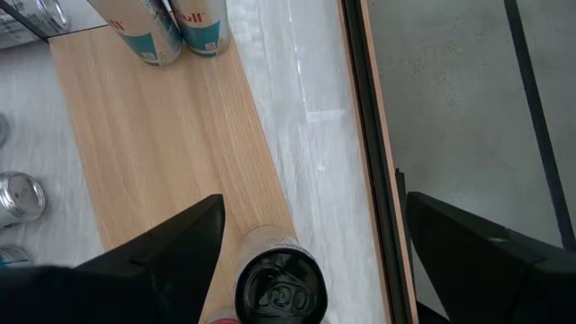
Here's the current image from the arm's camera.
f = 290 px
1. sideways offset the light wooden board at column 171, row 139 vs gripper
Report lengths in centimeters. Number only. Count right as positive.
-14
2. What forward distance along the gripper's axis separates the fingertips from the light wooden board at column 171, row 139 in centimeters? Number only.
21
3. how far should the hand go to the side and up or down to be in front of the black-topped can
Report lengths in centimeters. Number only. Positive means right and up.
(-1, -7)
4. How far in front of the end effector tip, along its axis, is the black-topped can in centimeters? Number only.
3
